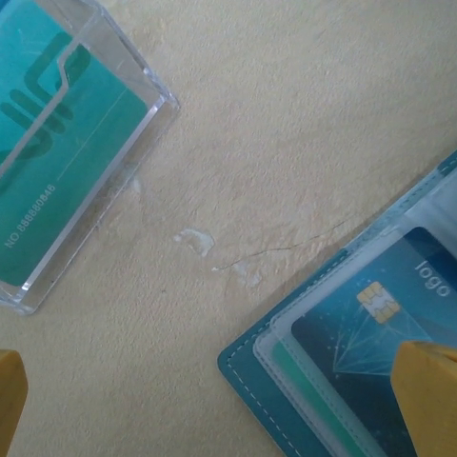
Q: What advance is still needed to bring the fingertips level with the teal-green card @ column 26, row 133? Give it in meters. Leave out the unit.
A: 0.059
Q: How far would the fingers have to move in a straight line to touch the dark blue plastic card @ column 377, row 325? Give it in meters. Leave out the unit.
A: 0.057
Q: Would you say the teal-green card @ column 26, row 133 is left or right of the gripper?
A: left
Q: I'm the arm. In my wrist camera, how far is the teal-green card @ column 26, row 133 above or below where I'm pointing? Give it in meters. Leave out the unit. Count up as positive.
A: 0.045
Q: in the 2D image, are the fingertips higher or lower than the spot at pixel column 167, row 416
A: higher
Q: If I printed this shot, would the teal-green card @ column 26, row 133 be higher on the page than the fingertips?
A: yes
